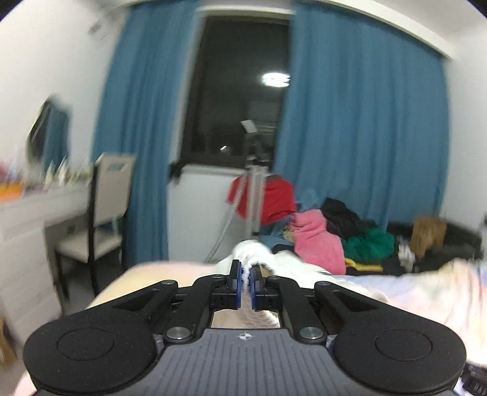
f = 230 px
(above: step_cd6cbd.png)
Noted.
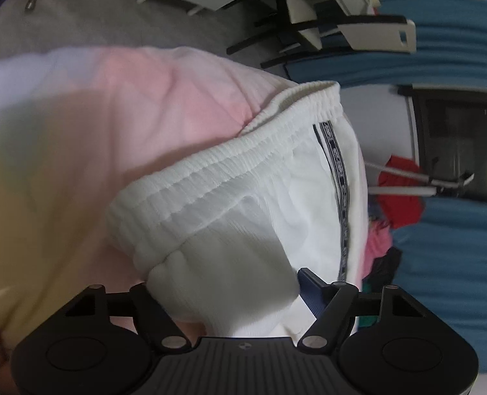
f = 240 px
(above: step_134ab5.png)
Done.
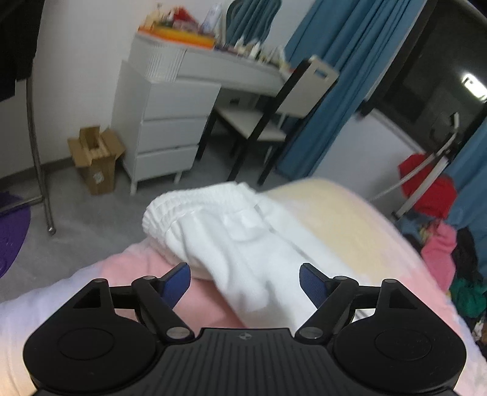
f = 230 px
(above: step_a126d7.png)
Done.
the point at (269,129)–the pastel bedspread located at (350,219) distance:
1.11 meters
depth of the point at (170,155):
1.16 meters
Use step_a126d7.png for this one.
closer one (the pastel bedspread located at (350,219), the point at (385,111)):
the pastel bedspread located at (350,219)
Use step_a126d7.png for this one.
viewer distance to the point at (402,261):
0.50 meters
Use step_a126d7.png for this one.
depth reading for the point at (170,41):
0.72 meters
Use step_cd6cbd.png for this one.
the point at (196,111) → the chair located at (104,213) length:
1.20 meters
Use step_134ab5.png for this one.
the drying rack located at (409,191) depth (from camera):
1.03 meters
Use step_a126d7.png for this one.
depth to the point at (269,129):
1.48 meters
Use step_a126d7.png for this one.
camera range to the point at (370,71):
1.25 meters
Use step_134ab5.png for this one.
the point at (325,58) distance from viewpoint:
1.53 meters
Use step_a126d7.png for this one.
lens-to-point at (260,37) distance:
1.28 meters
